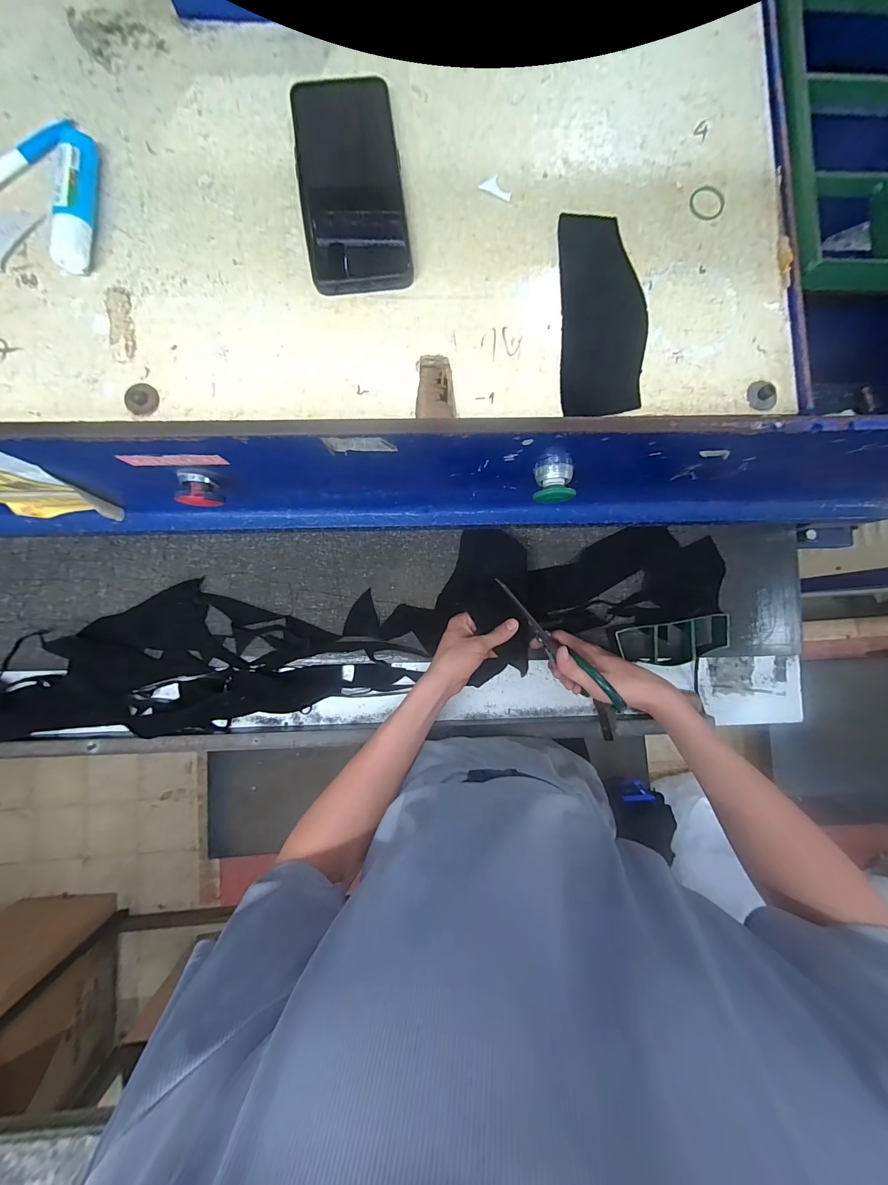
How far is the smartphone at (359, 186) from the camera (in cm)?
29.5
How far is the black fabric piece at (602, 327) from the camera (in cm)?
30.0
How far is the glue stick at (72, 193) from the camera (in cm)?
28.2
